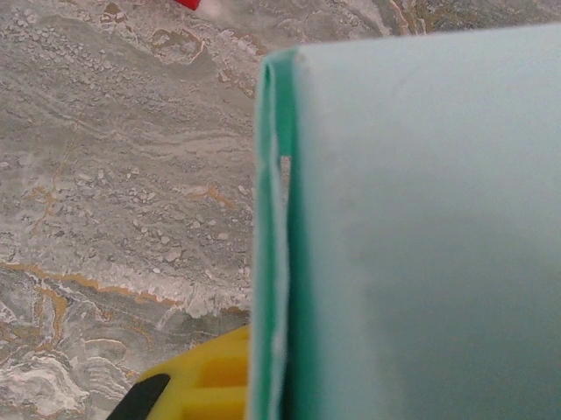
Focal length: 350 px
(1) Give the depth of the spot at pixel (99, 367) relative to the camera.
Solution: 141 mm
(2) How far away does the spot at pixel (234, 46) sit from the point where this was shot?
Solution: 158 mm
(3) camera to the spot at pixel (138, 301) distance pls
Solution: 145 mm
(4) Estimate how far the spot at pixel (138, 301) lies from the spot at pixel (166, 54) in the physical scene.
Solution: 109 mm
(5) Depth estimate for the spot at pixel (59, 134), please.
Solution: 142 mm
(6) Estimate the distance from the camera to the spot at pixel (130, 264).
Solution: 145 mm
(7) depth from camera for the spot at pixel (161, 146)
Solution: 150 mm
